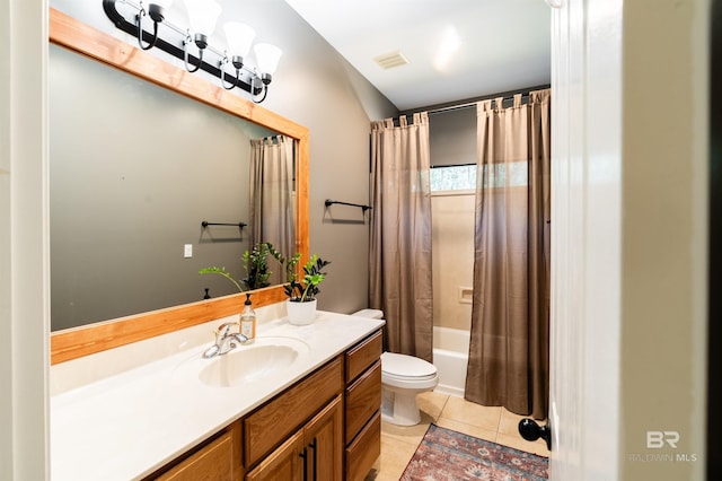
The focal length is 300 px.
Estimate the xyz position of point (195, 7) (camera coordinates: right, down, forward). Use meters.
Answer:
(-0.67, -0.95, 1.22)

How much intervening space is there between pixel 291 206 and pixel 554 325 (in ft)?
5.14

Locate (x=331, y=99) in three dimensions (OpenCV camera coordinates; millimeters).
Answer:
(-228, -1070, 2291)

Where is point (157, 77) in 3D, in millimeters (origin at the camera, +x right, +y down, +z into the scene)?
(-811, -649, 1197)

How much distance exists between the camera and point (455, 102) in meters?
3.18

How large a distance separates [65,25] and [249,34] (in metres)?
0.70

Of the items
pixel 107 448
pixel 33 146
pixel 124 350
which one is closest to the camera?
pixel 33 146

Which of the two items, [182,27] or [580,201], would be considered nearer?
[580,201]

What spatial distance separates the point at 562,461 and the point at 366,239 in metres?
2.36

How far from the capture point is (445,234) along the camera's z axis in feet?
10.8

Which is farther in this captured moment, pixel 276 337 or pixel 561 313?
pixel 276 337

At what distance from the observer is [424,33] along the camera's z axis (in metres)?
2.09

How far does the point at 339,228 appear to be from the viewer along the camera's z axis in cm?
242

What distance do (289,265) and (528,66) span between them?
2.52m

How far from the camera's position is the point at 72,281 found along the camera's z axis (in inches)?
39.1

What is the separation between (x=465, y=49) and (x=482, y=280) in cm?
181

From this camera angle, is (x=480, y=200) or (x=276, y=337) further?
(x=480, y=200)

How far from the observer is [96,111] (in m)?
1.04

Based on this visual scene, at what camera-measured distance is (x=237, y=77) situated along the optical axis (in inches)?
57.5

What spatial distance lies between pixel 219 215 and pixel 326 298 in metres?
1.03

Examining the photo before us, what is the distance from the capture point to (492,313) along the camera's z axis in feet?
8.09

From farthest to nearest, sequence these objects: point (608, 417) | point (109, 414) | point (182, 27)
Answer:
point (182, 27)
point (109, 414)
point (608, 417)

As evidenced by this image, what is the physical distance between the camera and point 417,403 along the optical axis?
2.51 m
